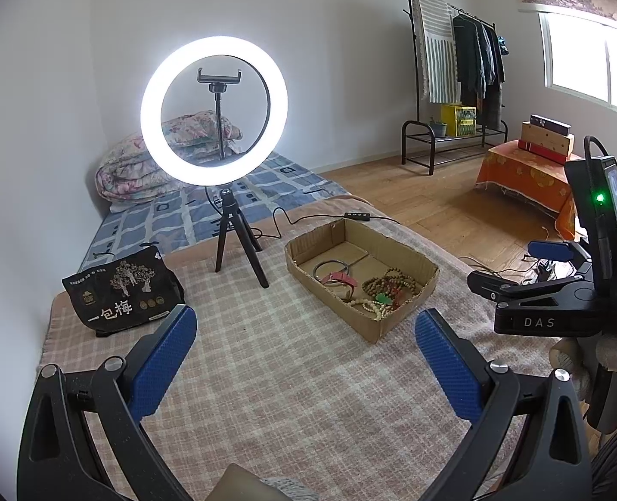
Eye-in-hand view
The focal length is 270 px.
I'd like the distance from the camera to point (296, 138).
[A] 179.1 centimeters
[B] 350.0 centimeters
A
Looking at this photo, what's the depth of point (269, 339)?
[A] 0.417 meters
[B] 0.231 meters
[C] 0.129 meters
A
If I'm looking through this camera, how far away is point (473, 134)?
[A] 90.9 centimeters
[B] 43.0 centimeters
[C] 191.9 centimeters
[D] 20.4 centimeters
C
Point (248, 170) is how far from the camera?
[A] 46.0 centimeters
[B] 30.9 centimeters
A
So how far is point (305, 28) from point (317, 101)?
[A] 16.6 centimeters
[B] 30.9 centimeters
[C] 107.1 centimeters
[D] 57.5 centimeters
D
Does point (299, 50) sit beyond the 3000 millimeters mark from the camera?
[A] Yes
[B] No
B
